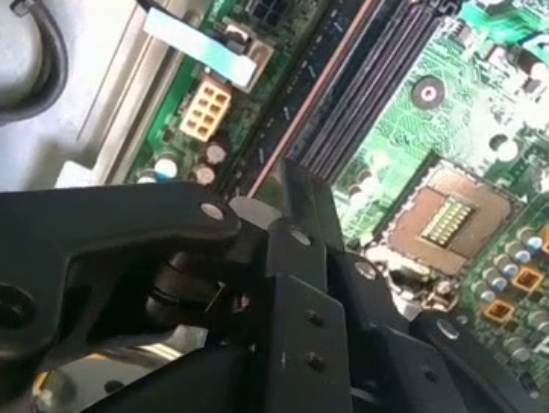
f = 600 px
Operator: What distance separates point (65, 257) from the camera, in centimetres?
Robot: approximately 8.1 cm
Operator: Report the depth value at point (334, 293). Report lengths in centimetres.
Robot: approximately 11.7 cm
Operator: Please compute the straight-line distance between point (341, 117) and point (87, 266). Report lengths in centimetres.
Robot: approximately 13.6 cm
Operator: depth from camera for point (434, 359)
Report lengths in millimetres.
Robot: approximately 96 mm
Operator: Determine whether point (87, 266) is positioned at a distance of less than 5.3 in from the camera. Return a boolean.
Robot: true
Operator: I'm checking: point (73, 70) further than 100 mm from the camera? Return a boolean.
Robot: true
